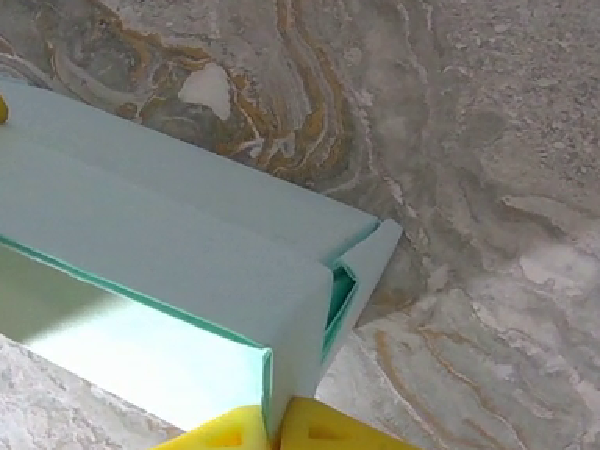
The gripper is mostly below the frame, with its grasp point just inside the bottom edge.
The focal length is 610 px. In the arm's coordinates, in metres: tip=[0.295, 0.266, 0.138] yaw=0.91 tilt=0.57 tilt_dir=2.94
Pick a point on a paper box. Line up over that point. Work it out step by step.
Paper box: pixel (191, 282)
Where the gripper would land: (367, 328)
Gap right in the picture ≈ -0.009 m
Gap up in the picture ≈ 0.025 m
Picture right, in the arm's axes = (cos(yaw), sin(yaw)) = (cos(0.91), sin(0.91)) = (0.614, 0.790)
Picture up, in the arm's axes = (-sin(yaw), cos(yaw)) = (-0.790, 0.614)
Move = gap right · picture right + gap up · picture up = -0.009 · (0.614, 0.790) + 0.025 · (-0.790, 0.614) = (-0.025, 0.008) m
Goal = tip + move = (0.295, 0.266) + (-0.025, 0.008) = (0.270, 0.274) m
Distance to move = √((-0.025)² + 0.008²) = 0.026 m
Lined up to begin with (within 0.02 m)? 0.026 ≥ 0.02, so no
